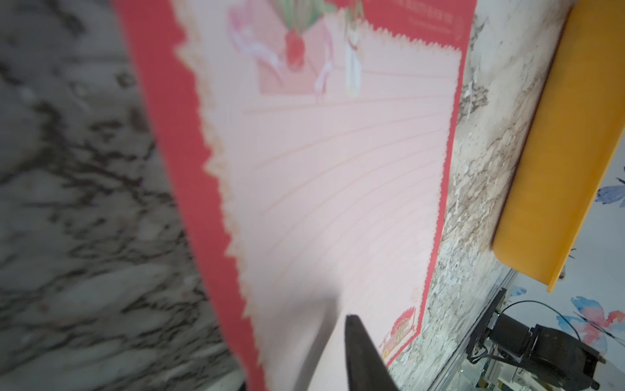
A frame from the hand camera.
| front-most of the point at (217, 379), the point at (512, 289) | The point at (217, 379). |
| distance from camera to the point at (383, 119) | 0.09 metres. |
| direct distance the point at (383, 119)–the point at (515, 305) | 0.95 metres. |
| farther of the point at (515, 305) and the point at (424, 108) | The point at (515, 305). |
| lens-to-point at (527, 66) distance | 0.20 metres. |
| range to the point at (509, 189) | 0.30 metres. |
